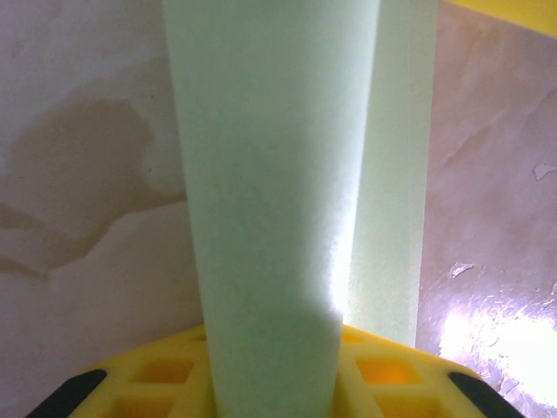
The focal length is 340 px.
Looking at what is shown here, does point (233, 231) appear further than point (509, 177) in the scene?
No

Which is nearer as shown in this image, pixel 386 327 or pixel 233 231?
pixel 233 231

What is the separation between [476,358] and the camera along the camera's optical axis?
0.155 m

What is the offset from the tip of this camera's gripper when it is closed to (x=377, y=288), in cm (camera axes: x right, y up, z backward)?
(3.3, 1.0, -1.7)

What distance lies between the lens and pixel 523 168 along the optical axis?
128mm

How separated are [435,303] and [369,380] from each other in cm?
7.1

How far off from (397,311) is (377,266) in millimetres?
24

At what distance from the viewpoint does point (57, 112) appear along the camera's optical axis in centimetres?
6.2

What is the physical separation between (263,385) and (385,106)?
75mm

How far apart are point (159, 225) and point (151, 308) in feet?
0.069

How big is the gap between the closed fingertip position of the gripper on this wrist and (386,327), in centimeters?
4.7

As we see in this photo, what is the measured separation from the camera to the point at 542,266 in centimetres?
15.6

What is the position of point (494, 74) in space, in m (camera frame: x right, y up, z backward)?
(0.070, 0.043, -0.107)

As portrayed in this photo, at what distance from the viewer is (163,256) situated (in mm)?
78

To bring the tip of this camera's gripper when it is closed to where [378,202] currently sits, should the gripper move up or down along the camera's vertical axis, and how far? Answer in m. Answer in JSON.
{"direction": "up", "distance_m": 0.037}

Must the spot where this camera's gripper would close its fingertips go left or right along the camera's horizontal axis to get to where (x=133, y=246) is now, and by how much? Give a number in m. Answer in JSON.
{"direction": "left", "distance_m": 0.031}

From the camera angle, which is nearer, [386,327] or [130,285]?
[130,285]

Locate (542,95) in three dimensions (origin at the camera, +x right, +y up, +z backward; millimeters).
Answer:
(96, 41, -120)

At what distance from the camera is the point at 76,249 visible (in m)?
0.070

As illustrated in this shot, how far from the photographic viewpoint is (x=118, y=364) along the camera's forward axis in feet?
0.219

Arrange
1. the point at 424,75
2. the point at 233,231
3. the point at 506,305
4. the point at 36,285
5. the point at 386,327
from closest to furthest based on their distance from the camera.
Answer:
1. the point at 233,231
2. the point at 36,285
3. the point at 424,75
4. the point at 386,327
5. the point at 506,305

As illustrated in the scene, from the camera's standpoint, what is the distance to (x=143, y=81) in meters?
0.066

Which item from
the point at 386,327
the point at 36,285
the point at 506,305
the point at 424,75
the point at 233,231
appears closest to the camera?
the point at 233,231

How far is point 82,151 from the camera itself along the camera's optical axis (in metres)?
0.065

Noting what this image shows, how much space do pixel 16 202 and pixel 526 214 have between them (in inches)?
6.66

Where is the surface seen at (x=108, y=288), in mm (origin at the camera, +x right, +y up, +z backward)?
(-36, -17, -75)
